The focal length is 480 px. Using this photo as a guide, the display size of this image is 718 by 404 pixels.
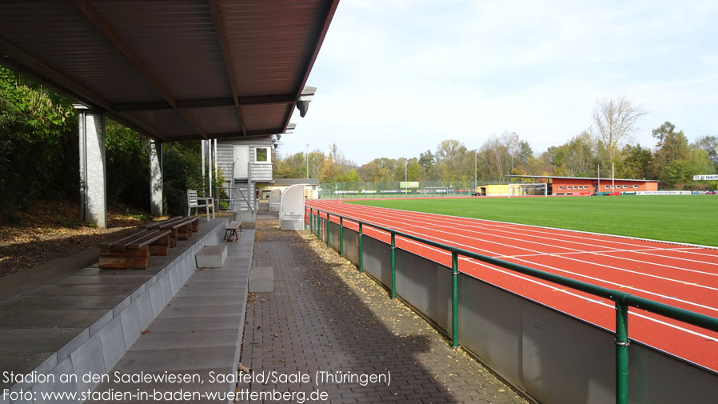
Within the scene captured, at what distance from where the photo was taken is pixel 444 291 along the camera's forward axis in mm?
5770

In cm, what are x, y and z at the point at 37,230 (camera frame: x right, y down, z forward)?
(-834, 73, 1240)

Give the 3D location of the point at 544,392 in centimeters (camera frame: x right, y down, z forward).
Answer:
(147, 151, 379)

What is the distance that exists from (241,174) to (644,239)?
25.7 metres

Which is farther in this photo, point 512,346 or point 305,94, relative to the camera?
point 305,94

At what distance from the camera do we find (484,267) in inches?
415

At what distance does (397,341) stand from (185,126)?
46.4ft

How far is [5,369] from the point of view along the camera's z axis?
2.83 m

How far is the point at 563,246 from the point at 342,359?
11556 millimetres

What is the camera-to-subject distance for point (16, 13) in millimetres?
6816

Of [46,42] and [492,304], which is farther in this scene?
[46,42]

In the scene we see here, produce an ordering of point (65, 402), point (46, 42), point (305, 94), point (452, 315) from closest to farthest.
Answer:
point (65, 402) → point (452, 315) → point (46, 42) → point (305, 94)

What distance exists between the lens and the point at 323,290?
846 centimetres

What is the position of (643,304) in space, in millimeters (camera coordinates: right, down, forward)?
(1652, 595, 2773)

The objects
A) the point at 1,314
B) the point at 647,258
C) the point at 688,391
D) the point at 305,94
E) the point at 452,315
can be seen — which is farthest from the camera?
the point at 305,94

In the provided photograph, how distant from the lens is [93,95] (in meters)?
11.8

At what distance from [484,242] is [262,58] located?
9624 millimetres

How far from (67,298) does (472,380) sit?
3.94 m

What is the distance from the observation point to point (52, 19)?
7.21m

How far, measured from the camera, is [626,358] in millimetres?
2912

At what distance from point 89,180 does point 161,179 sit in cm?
670

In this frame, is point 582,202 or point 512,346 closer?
point 512,346

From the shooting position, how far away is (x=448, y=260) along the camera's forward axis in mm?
11430
